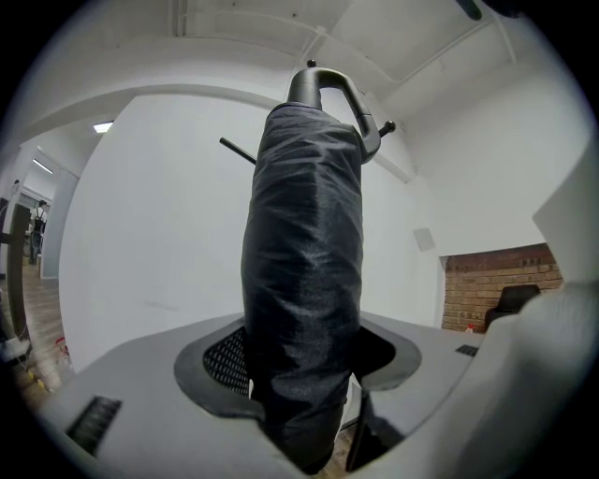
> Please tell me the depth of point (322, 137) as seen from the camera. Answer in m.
0.066
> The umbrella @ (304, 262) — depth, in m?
0.056
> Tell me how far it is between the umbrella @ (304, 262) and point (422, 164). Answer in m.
1.989
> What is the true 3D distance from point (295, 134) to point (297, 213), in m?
0.048
